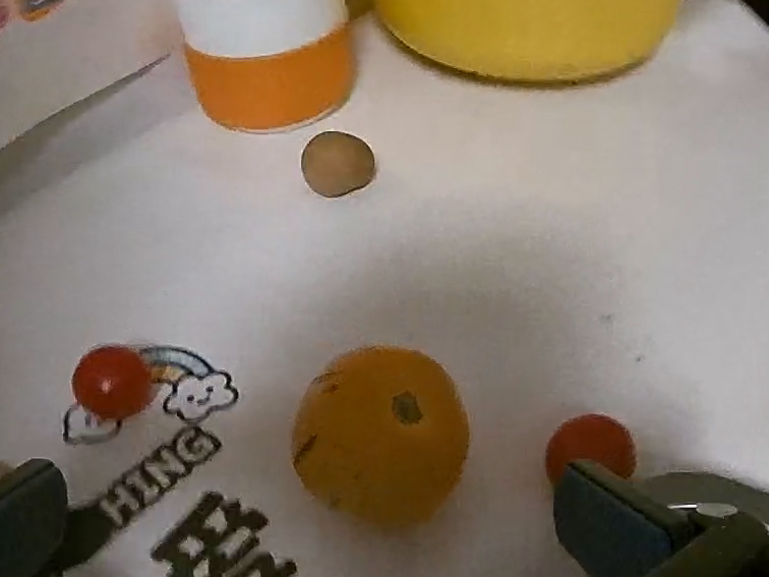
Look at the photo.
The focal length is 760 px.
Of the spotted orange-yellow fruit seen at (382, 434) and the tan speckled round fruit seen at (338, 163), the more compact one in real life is the tan speckled round fruit.
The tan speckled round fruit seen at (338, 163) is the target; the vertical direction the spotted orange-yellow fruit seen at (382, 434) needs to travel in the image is up.
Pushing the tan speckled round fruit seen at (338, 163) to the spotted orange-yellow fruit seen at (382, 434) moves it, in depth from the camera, closer
